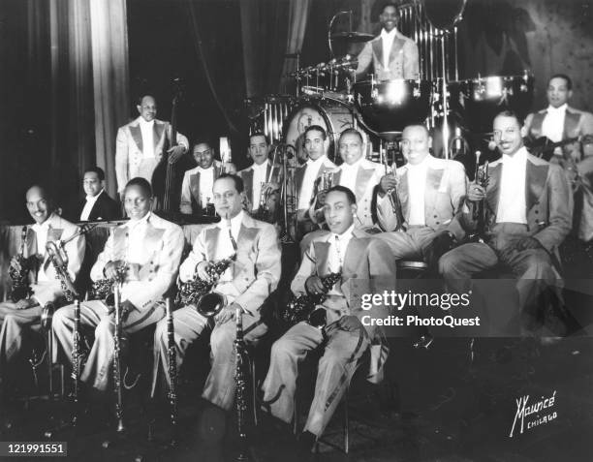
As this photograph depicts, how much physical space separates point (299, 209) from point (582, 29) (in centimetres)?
289

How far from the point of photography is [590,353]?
3684mm

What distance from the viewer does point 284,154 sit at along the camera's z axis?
16.4 ft

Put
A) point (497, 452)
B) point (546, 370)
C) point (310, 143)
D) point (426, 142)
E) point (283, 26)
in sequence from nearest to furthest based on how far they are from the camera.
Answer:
point (497, 452) < point (546, 370) < point (426, 142) < point (310, 143) < point (283, 26)

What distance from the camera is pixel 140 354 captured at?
3963 millimetres

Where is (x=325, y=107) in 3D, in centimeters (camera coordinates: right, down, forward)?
(31, -134, 605)

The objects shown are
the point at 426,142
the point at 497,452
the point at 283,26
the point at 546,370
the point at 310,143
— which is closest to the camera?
the point at 497,452

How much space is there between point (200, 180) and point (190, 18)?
2412 mm

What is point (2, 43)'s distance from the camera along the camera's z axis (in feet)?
16.5

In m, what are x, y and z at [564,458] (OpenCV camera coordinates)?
(1.41, 1.20, 2.95)

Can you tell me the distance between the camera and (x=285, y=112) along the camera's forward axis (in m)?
7.09

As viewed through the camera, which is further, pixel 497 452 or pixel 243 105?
pixel 243 105

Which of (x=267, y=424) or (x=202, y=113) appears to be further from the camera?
(x=202, y=113)

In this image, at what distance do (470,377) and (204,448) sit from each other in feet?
5.68

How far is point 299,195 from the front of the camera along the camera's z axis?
530cm

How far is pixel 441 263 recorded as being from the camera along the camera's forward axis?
3.82 m

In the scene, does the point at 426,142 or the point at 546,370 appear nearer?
the point at 546,370

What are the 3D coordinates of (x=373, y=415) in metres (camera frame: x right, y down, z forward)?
(0.48, 1.14, 3.49)

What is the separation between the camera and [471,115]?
4527mm

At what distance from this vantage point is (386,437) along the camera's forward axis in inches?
127

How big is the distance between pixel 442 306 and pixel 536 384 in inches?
28.7

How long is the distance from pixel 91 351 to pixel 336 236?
1.79m

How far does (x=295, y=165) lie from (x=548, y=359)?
322 cm
